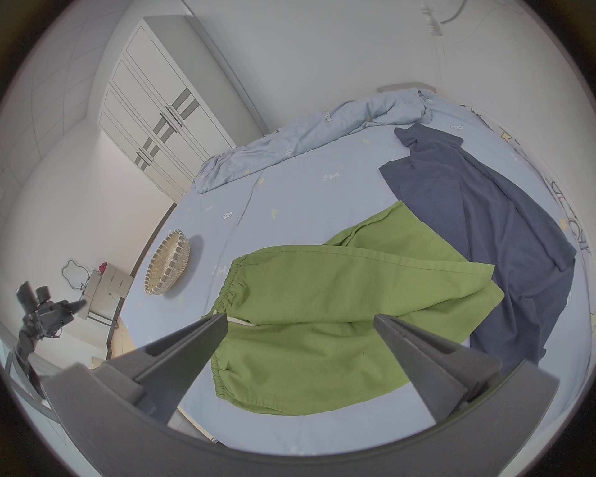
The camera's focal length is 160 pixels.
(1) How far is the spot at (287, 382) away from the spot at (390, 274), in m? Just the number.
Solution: 0.23
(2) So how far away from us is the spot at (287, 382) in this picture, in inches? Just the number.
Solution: 8
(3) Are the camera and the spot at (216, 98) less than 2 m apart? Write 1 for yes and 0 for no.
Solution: 1
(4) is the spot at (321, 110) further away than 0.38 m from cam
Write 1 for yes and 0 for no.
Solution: 1
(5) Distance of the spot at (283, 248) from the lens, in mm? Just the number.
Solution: 354
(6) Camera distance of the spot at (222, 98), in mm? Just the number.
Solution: 1012
